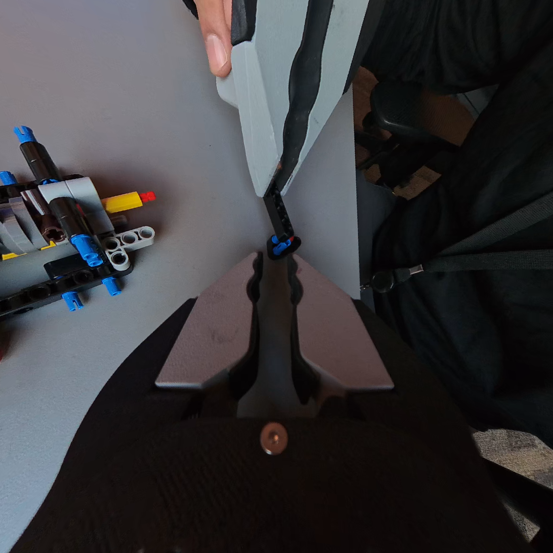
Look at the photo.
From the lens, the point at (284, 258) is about 16.4 cm away.
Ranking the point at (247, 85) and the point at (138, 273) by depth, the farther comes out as the point at (138, 273).
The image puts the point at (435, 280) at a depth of 25.6 cm.
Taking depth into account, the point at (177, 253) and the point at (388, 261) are 27.1 cm apart.
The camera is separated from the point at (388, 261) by 31.1 cm.
